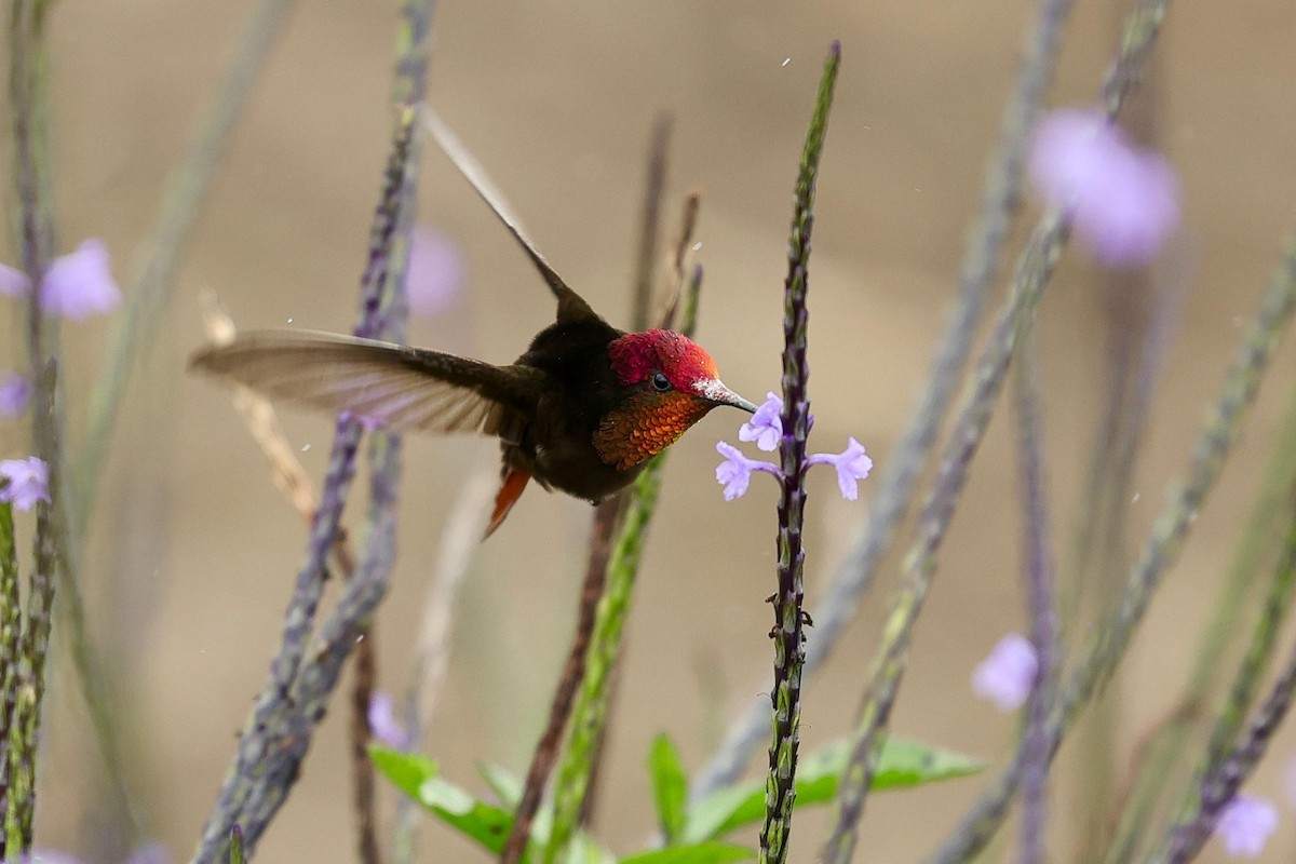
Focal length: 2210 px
Of the green leaf @ (823, 783) and pixel (18, 702), which one is farther from the camera?
The green leaf @ (823, 783).
Please verify whether the lens is less than 18 centimeters from pixel (1108, 553). (Y/N)
N.
How far back from the lens is the hummingbird @ (516, 403), in centimeters? Roughly is fine.
~29 centimeters.
How far off is pixel (642, 403) from whoever took this picture, in centimeters? Roughly is fine.
~27 centimeters.
what is distance of pixel (369, 584) to the camera
Give it in centimeters. Roughly is fine.
~32 centimeters.
Find the real distance, not the image one, between the green leaf @ (823, 783) and pixel (642, 403). Give it in centimeters. Roughly is fine.
~9 centimeters.
How far is the hummingbird @ (516, 403) from pixel (1108, 553), in centimeters? Roughly is fine.
~10 centimeters.
If you stretched a string from pixel (18, 702) straight to pixel (369, 584), how long would it be, in centimeters? Roughly is fine.
~8 centimeters.
